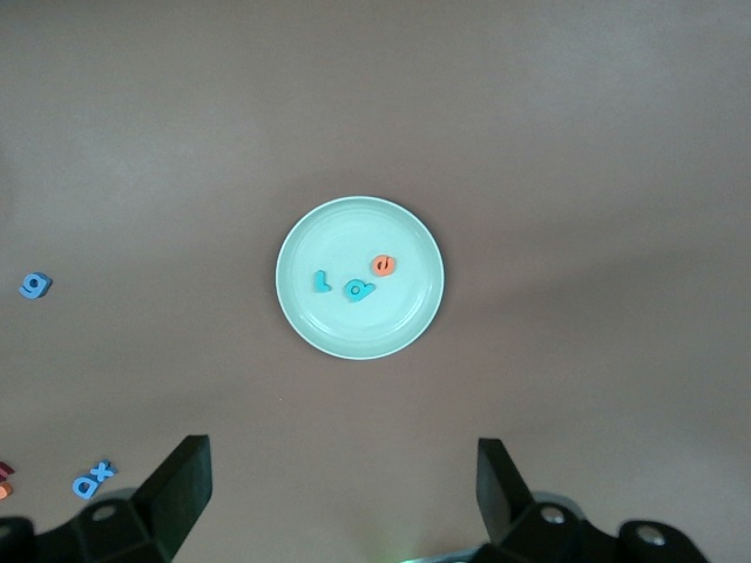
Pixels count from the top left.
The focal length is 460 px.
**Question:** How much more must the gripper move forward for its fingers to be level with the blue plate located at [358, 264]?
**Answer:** about 15.7 inches

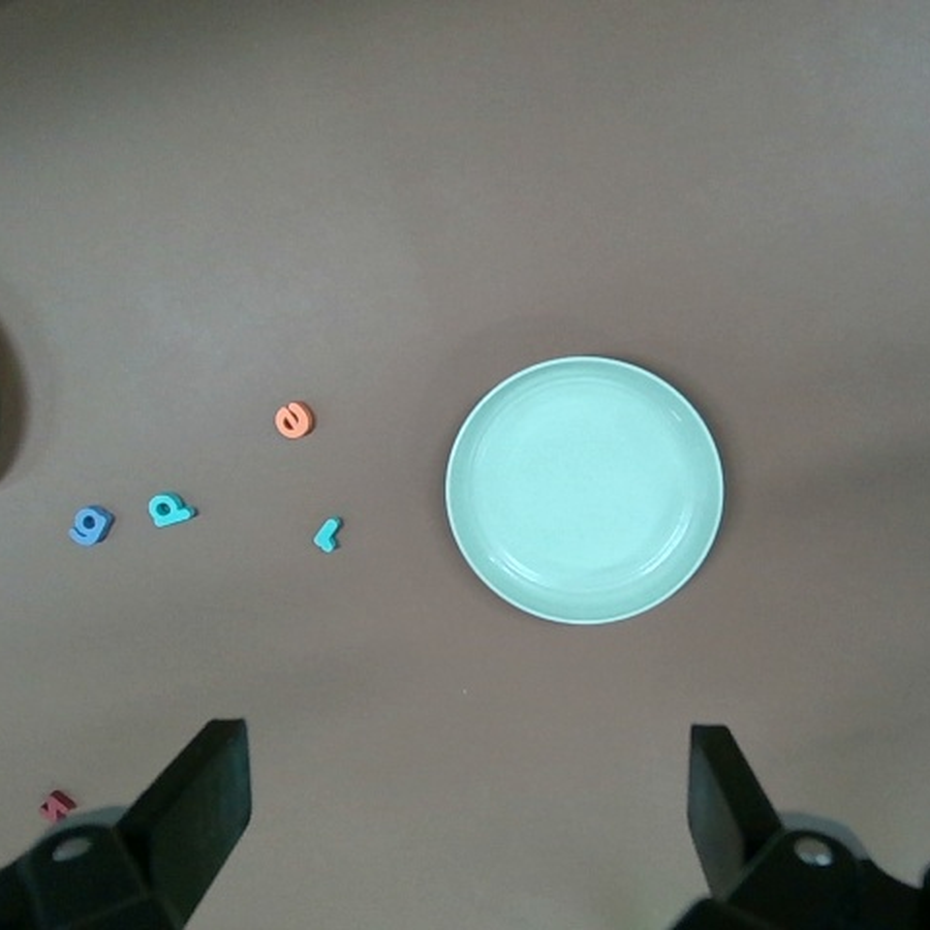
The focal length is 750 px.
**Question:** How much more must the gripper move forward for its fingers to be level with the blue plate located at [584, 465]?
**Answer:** about 15.6 inches

